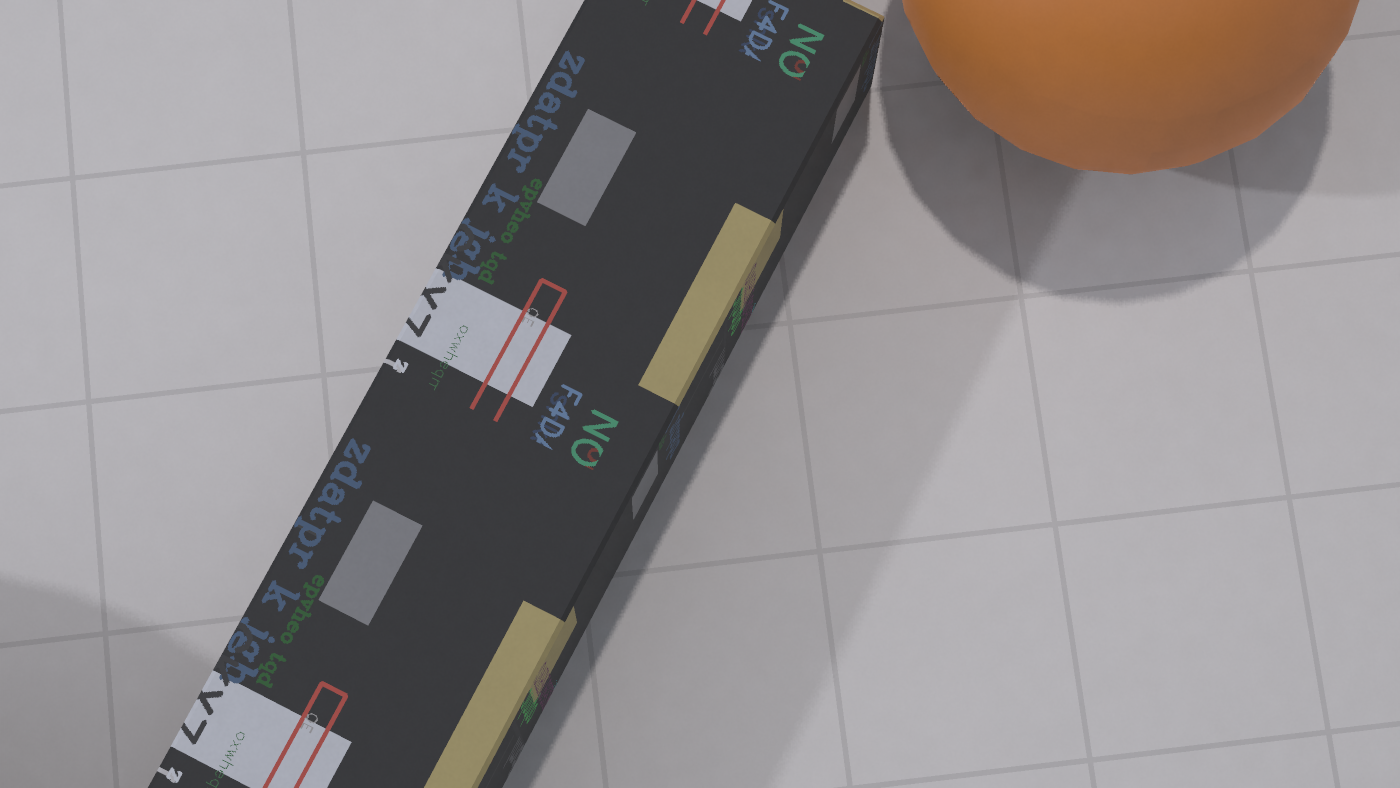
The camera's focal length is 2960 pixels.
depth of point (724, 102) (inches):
20
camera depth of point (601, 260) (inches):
19
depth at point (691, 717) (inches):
20
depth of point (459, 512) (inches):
19
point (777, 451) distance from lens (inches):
21
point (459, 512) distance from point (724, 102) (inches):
3
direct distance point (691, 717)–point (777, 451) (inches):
2
